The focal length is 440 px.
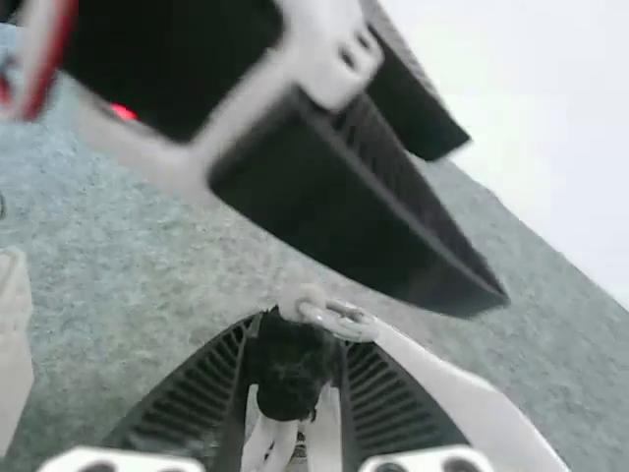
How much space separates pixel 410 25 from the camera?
23.20 inches

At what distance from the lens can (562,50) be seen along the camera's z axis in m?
0.449

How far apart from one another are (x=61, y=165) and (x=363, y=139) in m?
0.315

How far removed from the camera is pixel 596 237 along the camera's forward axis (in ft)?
1.431

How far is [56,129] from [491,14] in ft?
1.510

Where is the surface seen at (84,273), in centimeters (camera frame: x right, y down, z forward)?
(-14.3, 2.2, 26.5)

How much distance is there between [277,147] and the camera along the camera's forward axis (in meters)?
0.069

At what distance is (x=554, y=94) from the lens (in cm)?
45.9

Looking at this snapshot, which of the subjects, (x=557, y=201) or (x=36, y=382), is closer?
(x=36, y=382)

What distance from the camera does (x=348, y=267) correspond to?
86 mm

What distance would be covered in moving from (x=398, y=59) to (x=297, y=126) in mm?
60

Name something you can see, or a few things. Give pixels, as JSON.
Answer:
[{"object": "metal ring", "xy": [333, 315]}]

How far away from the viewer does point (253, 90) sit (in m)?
0.068

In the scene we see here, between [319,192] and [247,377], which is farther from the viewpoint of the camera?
[247,377]

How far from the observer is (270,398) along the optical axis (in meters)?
0.118

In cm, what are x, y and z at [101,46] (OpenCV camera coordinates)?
(-3.4, -2.9, 6.8)

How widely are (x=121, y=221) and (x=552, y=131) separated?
42.0 cm

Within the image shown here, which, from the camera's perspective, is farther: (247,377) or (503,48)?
(503,48)
